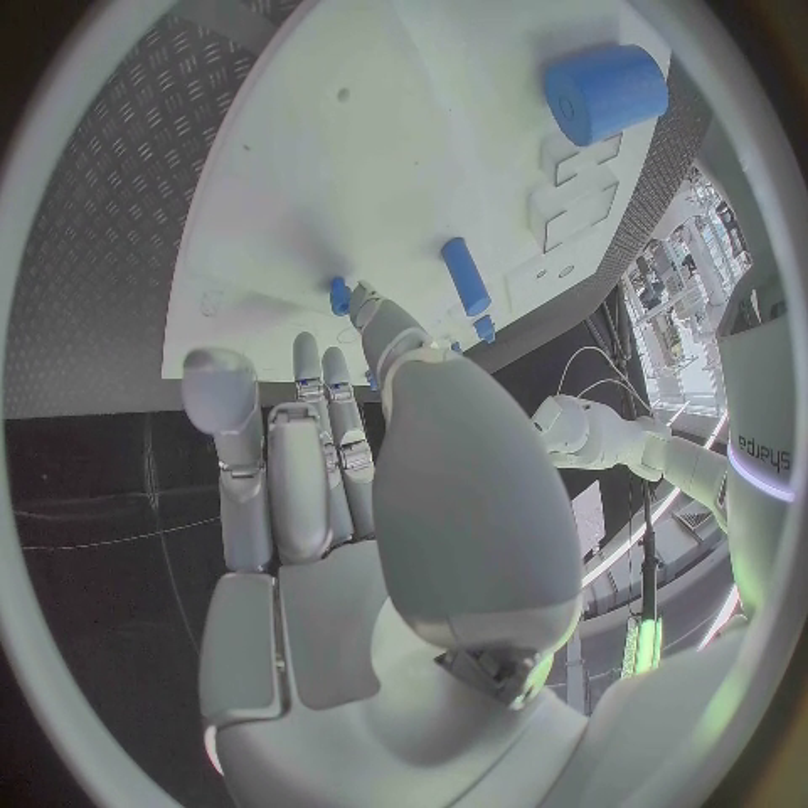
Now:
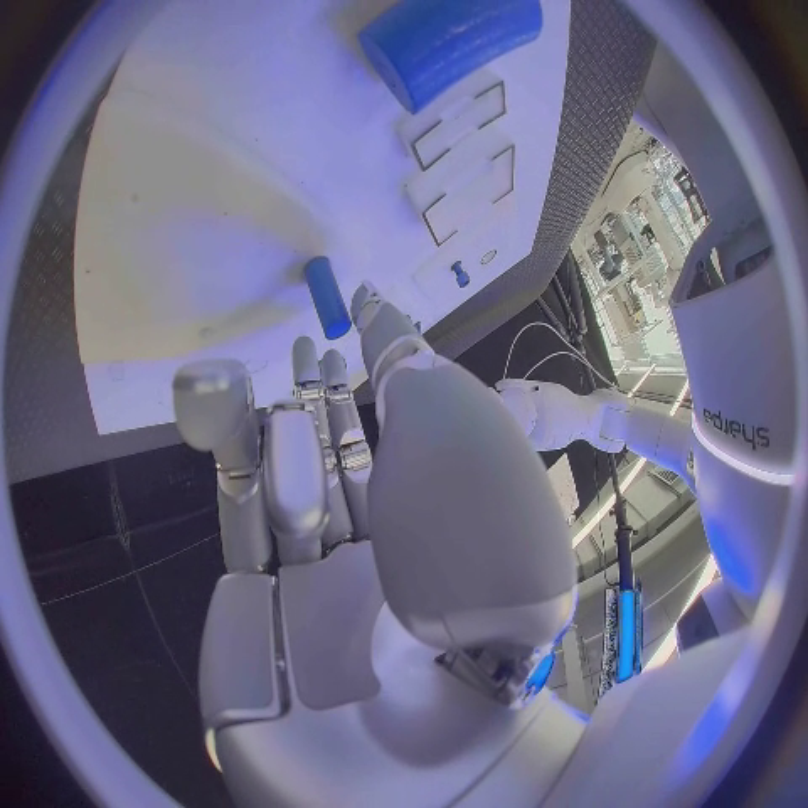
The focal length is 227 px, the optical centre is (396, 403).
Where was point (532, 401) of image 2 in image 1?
[585, 419]
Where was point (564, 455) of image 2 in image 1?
[598, 480]
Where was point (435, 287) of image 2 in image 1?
[517, 289]
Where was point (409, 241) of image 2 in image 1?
[516, 243]
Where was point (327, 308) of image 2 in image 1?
[468, 285]
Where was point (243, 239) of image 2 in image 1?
[398, 196]
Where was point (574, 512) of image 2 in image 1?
[599, 542]
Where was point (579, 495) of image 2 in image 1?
[607, 524]
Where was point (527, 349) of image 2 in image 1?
[573, 368]
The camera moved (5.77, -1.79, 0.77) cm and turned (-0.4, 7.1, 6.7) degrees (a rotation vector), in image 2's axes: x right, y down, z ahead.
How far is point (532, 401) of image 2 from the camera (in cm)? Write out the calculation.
In image 1: (585, 419)
Lens distortion: too large to triangulate
Estimated depth ≈ 36.8 cm
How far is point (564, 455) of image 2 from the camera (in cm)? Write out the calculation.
In image 1: (598, 480)
Lens distortion: too large to triangulate
Estimated depth ≈ 93.0 cm
